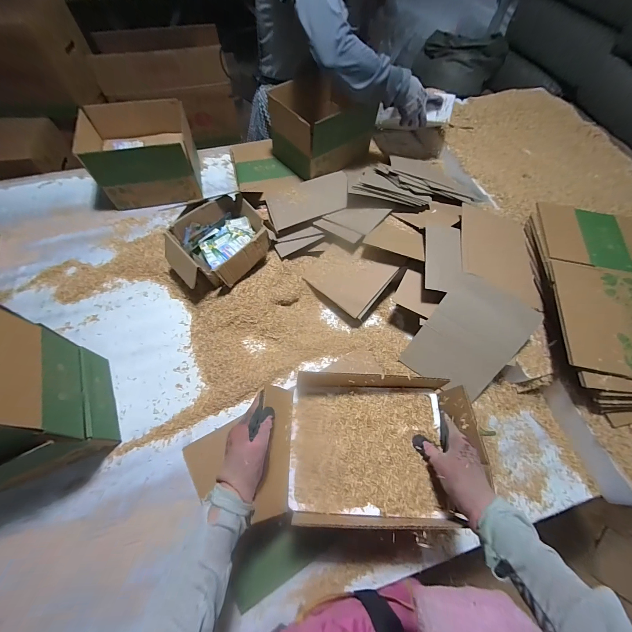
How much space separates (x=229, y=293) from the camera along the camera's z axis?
0.695m

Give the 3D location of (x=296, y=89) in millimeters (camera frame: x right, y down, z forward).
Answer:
(-54, -621, 799)

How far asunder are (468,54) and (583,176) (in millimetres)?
1600

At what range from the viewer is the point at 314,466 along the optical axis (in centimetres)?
44.3

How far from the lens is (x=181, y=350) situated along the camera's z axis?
674mm

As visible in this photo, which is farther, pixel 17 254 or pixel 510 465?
pixel 17 254

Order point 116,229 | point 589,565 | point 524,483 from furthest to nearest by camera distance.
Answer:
1. point 589,565
2. point 116,229
3. point 524,483

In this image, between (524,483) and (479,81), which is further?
(479,81)

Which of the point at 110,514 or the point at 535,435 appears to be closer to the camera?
the point at 110,514

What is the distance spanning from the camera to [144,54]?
131.2 centimetres

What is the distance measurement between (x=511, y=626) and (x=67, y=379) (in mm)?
652

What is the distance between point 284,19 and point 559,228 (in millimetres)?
834

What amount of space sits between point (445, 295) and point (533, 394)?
0.979 feet

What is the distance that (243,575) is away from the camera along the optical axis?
0.483 meters

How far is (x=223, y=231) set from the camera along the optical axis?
0.725 m

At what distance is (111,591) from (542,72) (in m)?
3.078

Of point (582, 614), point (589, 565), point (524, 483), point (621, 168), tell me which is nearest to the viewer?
point (582, 614)

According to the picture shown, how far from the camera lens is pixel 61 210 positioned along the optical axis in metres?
0.859

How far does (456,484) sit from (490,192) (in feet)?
2.682

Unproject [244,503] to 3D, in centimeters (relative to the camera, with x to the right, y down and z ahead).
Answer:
(-8.7, 23.0, 35.8)

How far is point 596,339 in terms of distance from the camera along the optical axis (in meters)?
0.539

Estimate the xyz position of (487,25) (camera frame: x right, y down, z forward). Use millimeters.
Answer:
(1137, -1925, 1934)

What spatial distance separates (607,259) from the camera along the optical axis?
2.132ft
